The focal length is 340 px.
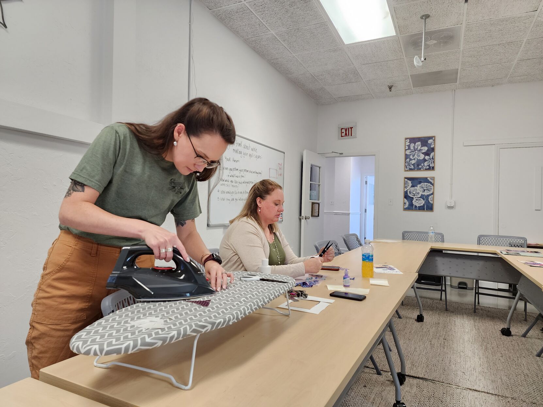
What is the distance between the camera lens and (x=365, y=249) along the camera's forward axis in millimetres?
2043

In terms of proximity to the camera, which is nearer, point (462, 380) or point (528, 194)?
point (462, 380)

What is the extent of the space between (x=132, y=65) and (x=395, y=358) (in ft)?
9.17

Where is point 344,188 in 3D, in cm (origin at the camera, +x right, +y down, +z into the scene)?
(160, -34, 752)

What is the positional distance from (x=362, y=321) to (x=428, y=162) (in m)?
4.79

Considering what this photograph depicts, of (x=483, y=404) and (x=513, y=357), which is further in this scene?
(x=513, y=357)

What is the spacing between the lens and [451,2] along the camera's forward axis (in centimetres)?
296

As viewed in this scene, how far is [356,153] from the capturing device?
580 cm

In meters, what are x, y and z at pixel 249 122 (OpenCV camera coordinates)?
(-0.26, -0.95, 3.98)

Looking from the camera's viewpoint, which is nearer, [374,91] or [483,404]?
[483,404]

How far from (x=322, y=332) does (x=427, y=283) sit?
3183 mm

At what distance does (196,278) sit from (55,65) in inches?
68.7

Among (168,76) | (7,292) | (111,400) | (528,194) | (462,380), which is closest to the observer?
(111,400)

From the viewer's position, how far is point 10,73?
5.69 ft

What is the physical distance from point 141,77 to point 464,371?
309 centimetres

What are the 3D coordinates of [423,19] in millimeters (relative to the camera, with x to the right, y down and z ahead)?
(1444, -1747, 3240)

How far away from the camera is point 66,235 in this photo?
1.04 metres

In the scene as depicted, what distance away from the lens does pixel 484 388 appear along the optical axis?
2.07 meters

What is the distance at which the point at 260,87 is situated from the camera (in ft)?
13.9

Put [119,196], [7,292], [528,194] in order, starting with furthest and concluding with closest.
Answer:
[528,194], [7,292], [119,196]

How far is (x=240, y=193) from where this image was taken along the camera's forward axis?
12.7ft

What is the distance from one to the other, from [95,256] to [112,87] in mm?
1560

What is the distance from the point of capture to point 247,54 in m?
3.90
